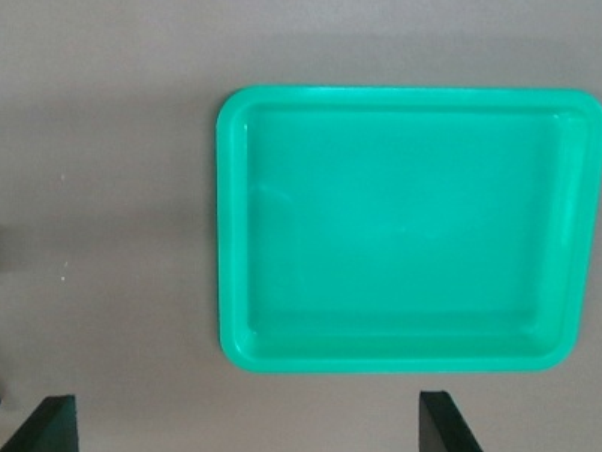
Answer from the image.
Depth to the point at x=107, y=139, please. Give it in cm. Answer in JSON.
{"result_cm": 49.9}
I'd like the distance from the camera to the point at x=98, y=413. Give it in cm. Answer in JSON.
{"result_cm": 58.3}
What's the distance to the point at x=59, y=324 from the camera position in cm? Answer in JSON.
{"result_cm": 55.1}
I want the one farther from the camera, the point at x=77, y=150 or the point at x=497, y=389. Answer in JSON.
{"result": "point at x=497, y=389"}
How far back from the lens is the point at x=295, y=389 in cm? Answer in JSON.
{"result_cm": 58.4}
